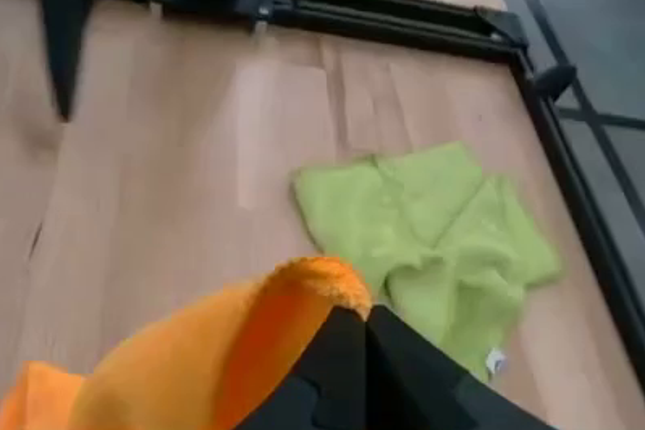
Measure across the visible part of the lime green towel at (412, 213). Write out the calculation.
True span ≈ 18.6 cm
Endpoints: (353, 163), (521, 305)
Span in the image = sqrt((521 - 353)^2 + (305 - 163)^2) = 220 px
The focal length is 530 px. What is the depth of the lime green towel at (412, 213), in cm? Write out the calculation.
Distance = focal length * true span / span in the image = 530 * 18.6 / 220 = 44.8 cm
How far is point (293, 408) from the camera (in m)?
0.07
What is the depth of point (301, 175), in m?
0.45
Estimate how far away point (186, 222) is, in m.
0.41
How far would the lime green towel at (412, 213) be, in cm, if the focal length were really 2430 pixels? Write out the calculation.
Distance = focal length * true span / span in the image = 2430 * 18.6 / 220 = 205.4 cm
